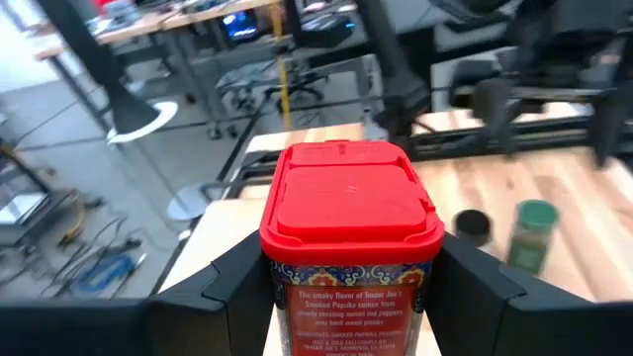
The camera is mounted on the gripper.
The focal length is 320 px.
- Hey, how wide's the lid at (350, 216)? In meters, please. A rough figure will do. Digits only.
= 0.04
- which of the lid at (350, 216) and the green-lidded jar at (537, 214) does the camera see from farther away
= green-lidded jar
